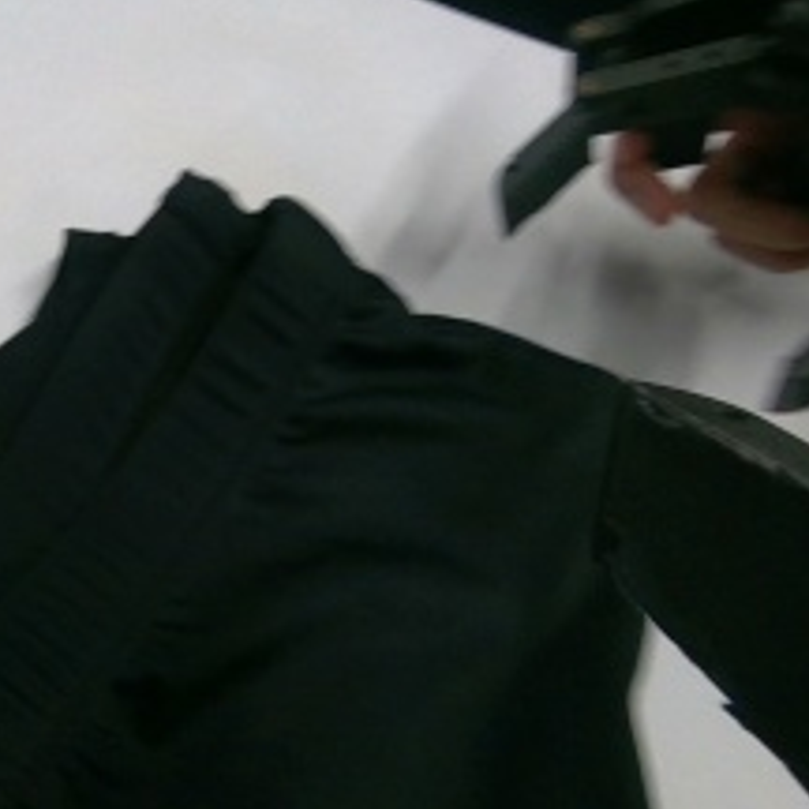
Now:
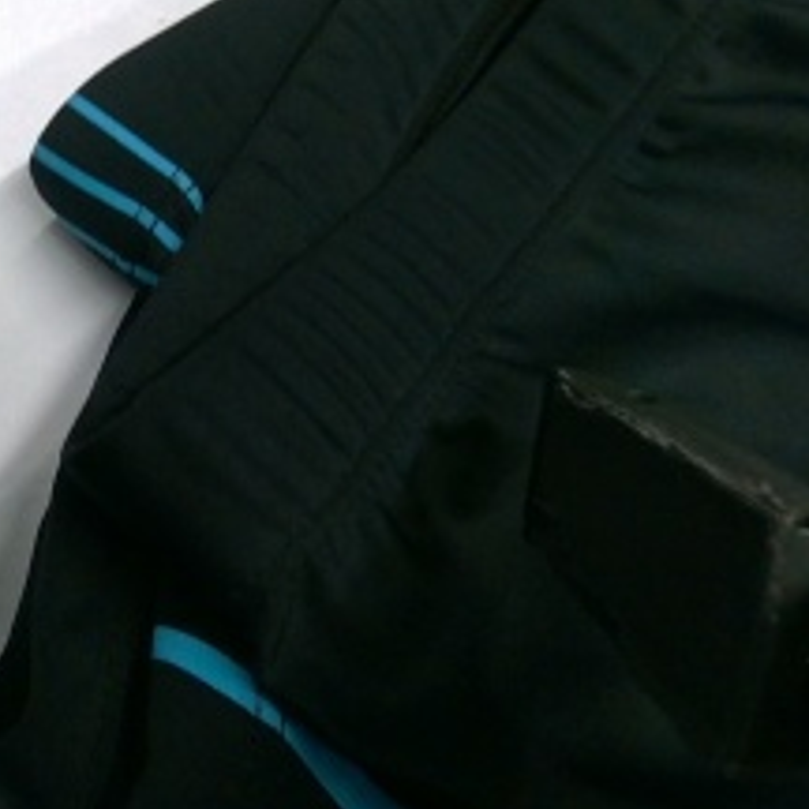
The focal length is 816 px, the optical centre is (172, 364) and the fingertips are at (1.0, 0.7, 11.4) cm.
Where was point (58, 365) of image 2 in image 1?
out of view
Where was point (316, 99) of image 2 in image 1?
[41, 441]
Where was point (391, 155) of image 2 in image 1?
[98, 474]
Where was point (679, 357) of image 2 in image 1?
[310, 595]
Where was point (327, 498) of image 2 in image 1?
[33, 754]
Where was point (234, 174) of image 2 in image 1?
out of view
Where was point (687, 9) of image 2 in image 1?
[295, 342]
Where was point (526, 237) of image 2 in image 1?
[194, 522]
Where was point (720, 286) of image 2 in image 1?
[339, 535]
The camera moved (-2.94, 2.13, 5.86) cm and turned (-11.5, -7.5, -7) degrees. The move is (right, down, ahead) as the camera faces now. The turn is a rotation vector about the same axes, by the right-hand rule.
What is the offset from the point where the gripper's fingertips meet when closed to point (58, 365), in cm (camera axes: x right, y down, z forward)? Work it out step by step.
Match in image 1: out of view, so can't triangulate
Estimated depth ≈ 13.1 cm
Right of the camera = (x - centre x) × depth / focal length = (58 - 172) × 13.1 / 816 = -1.8 cm
Down from the camera = (y - centre y) × depth / focal length = (365 - 364) × 13.1 / 816 = 0.0 cm
From the fingertips = (right, down, depth) - fingertips = (-1.8, 0.0, 13.1) - (1.0, 0.7, 11.4) = (-2.8, -0.7, 1.7) cm
If I closed now, would that point be between the fingertips? no
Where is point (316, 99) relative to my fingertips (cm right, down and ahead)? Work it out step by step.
Match in image 1: (41, 441)
Lens distortion: small
Without the rotation = (41, 441) rotated by (11.5, 7.5, 7) degrees = (150, 267)
Disparity in y = 267 - 99 = 168 px
Pixels from centre = 267 - 364 = -97 px
Depth = (focal length × move down - pixels from centre × move ahead) / disparity = (816 × 2.13 - (-97) × 5.86) / 168 = (1738.08 - (-568.42)) / 168 = 2306.5 / 168 = 13.7 cm
Right of the camera = (x - centre x) × depth / focal length = (316 - 172) × 13.7 / 816 = 2.4 cm
Down from the camera = (y - centre y) × depth / focal length = (99 - 364) × 13.7 / 816 = -4.4 cm
From the fingertips = (right, down, depth) - fingertips = (2.4, -4.4, 13.7) - (1.0, 0.7, 11.4) = (1.4, -5.1, 2.3) cm
If I closed now, would that point be between the fingertips? no
